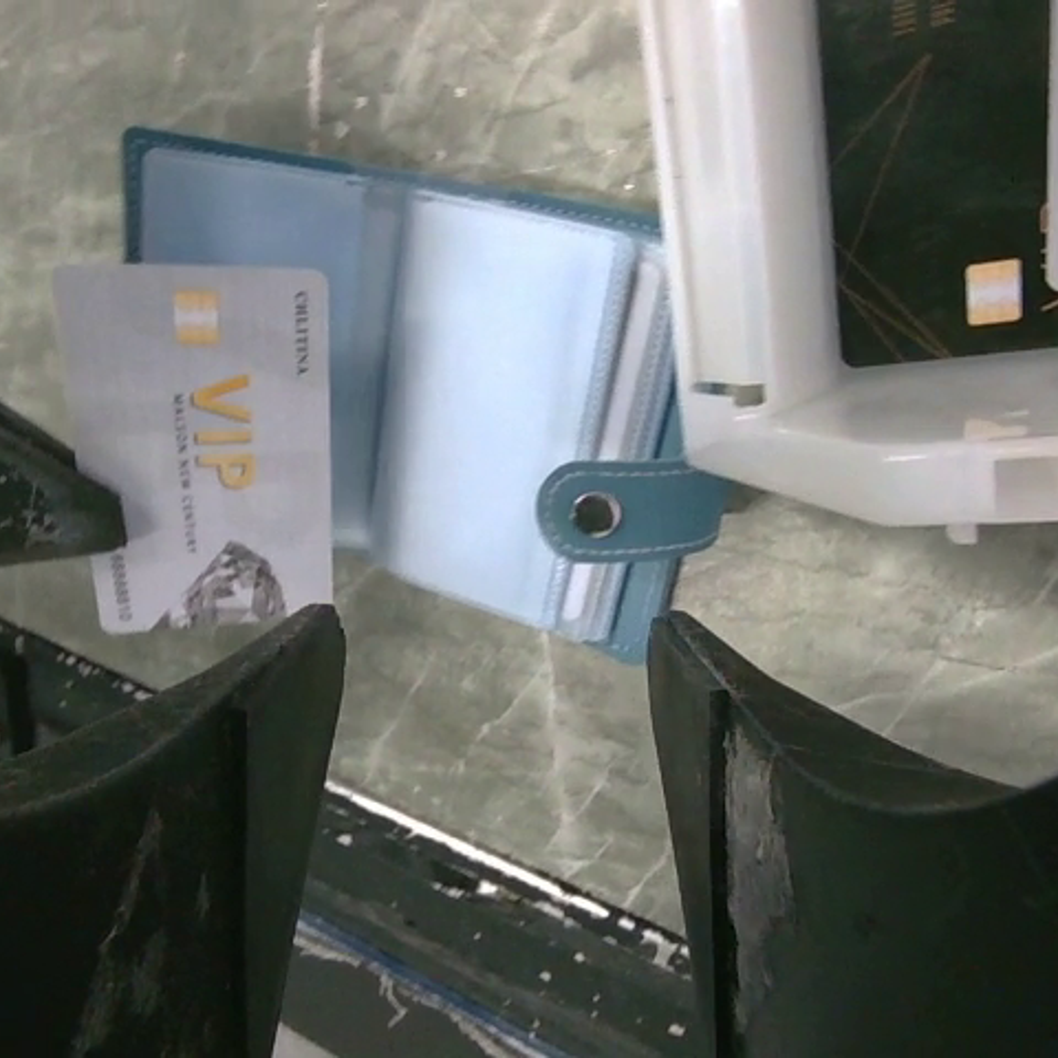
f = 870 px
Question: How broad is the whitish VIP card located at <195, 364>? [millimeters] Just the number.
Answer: 53

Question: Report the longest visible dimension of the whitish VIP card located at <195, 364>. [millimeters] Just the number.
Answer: 84

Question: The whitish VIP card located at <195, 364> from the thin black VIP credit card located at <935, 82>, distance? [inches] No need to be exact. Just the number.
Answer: 6

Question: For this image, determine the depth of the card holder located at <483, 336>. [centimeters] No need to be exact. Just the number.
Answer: 20

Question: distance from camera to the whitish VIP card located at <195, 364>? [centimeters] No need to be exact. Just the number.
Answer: 18

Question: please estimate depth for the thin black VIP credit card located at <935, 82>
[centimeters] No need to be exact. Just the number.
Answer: 15

